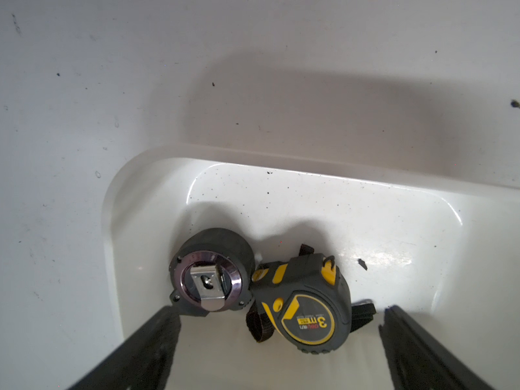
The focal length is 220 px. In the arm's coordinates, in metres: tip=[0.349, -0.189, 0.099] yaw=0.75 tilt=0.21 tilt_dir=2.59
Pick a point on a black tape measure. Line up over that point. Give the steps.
Black tape measure: at (300, 289)
Going straight down, the gripper lands at: (287, 230)
Gap right in the image: about 0.009 m
Gap up in the image: about -0.019 m
Image right, in the arm's axes = (cos(yaw), sin(yaw)) = (cos(0.75), sin(0.75)) = (0.732, 0.682)
Image up, in the arm's axes = (-sin(yaw), cos(yaw)) = (-0.682, 0.732)
Move = gap right * image right + gap up * image up = 0.009 * (0.732, 0.682) + (-0.019) * (-0.682, 0.732) = (0.020, -0.008) m
Target = tip + move = (0.349, -0.189) + (0.020, -0.008) = (0.369, -0.197) m
Length of the move = sqrt(0.020^2 + (-0.008)^2) = 0.022 m
Lined up to begin with (within 0.02 m)? 0.022 >= 0.02, so no
